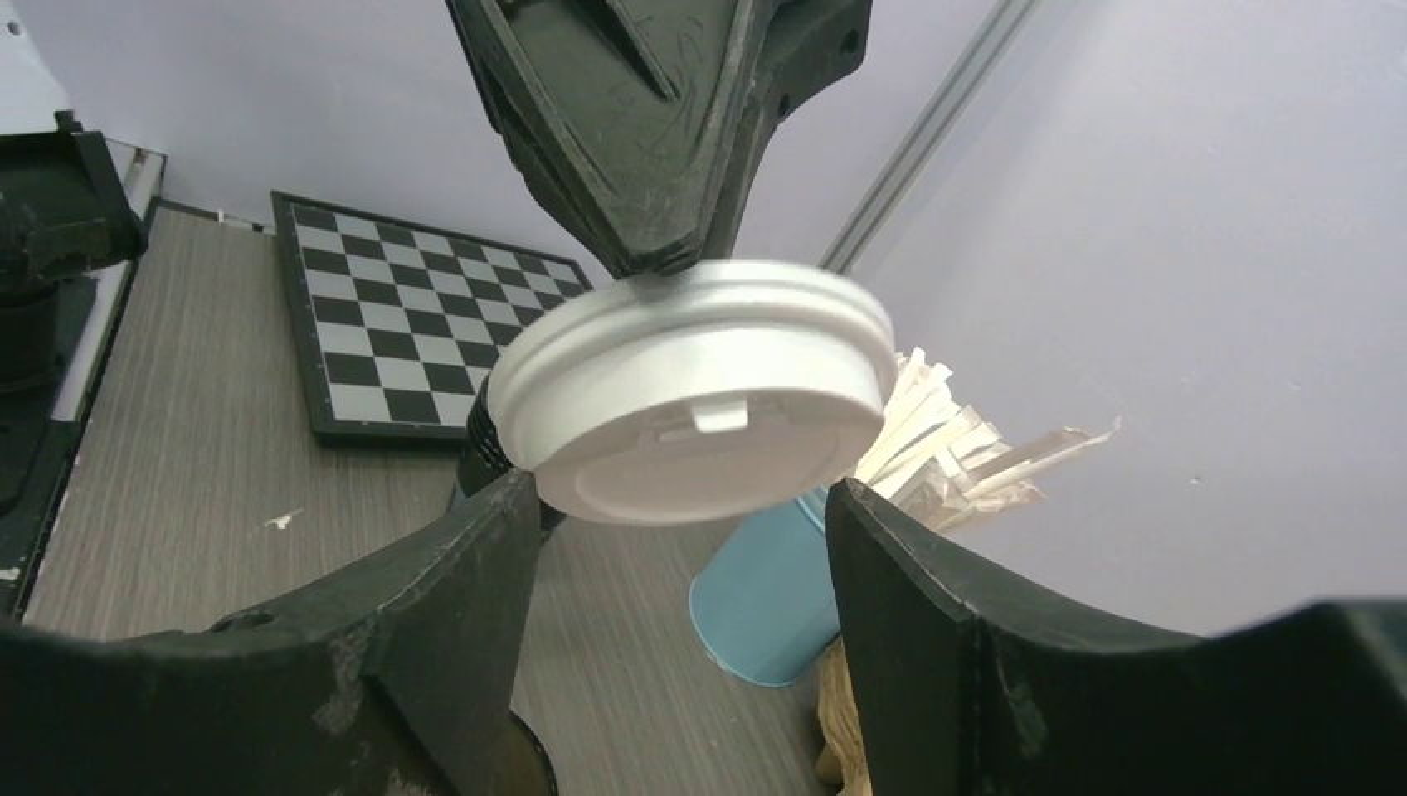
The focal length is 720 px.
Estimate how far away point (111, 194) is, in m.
0.350
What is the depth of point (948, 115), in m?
0.841
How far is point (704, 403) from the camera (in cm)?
11.9
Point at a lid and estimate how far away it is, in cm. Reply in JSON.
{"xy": [691, 388], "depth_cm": 11.7}
